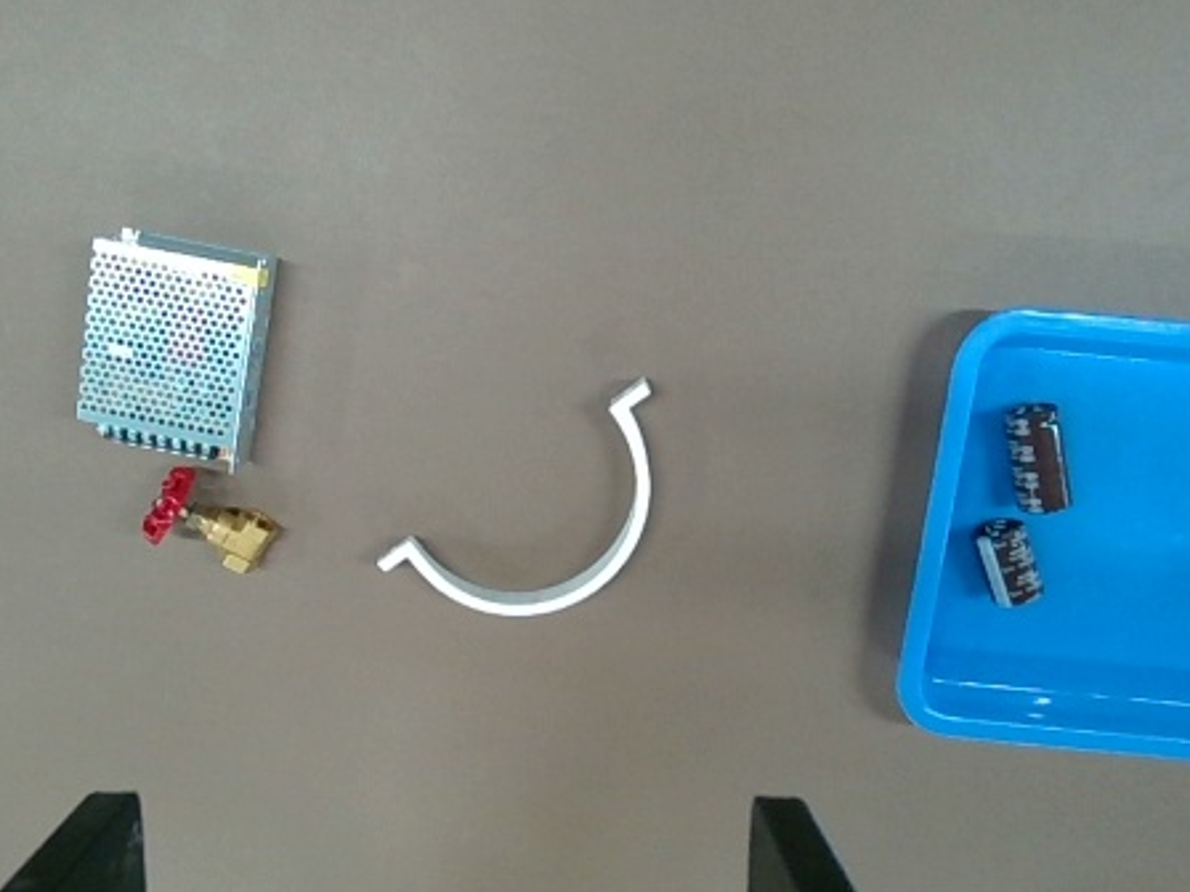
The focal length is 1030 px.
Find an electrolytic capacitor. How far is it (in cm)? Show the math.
Position in the image: (1029, 426)
Edge pixels: (1029, 404), (1044, 511)
Size in pixels = sqrt((1044 - 1029)^2 + (511 - 404)^2) = 108 px
True size: about 6.5 cm
Distance from the camera = focal length * true size / size in pixels = 1030 * 6.5 / 108 = 62.0 cm
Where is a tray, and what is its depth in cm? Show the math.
Position in the image: (1143, 654)
Edge pixels: (1122, 752), (1162, 322)
Size in pixels = sqrt((1162 - 1122)^2 + (752 - 322)^2) = 432 px
True size: about 26.4 cm
Distance from the camera = focal length * true size / size in pixels = 1030 * 26.4 / 432 = 62.9 cm
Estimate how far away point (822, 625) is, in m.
0.656
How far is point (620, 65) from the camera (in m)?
0.591
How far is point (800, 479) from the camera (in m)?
0.637
